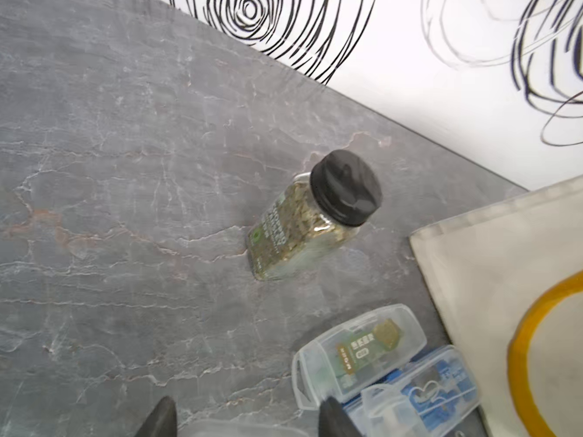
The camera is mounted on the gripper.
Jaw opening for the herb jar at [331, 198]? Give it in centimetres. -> 4.8 cm
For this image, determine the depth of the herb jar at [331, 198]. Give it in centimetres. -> 15.8 cm
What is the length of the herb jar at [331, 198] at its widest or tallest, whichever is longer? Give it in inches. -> 4.2 in
